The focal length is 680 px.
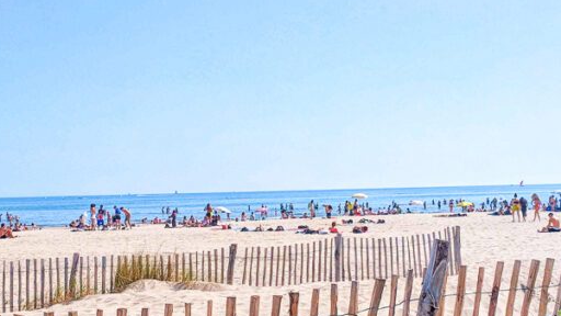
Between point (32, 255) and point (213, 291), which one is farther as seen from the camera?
point (32, 255)

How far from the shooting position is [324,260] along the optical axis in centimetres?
1271

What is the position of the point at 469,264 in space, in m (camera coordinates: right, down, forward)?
(3.81, 2.18, 13.70)

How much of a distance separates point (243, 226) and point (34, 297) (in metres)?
24.9

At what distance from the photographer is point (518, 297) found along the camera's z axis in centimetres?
983

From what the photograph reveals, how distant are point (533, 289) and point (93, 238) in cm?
2581

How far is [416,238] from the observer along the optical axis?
561 inches

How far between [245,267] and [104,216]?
2869 centimetres

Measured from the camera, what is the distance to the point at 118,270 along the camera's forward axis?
11.0m

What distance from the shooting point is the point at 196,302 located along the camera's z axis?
354 inches

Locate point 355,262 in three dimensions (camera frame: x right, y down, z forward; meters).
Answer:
(1.37, 1.93, 12.33)

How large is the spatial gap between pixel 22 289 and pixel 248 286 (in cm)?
371

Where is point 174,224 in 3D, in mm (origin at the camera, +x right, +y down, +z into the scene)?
(-6015, 3788, 37990)

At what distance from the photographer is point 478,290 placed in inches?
158

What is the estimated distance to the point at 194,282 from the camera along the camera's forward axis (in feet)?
36.0

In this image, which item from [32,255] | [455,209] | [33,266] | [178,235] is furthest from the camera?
[455,209]

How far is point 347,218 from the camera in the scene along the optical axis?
40076 mm

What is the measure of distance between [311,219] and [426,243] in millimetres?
26020

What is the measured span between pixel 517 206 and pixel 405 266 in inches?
913

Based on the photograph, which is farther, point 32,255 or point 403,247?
point 32,255

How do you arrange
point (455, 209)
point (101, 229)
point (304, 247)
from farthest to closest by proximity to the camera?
point (455, 209), point (101, 229), point (304, 247)

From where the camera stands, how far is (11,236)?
1140 inches

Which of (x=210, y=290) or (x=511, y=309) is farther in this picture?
(x=210, y=290)
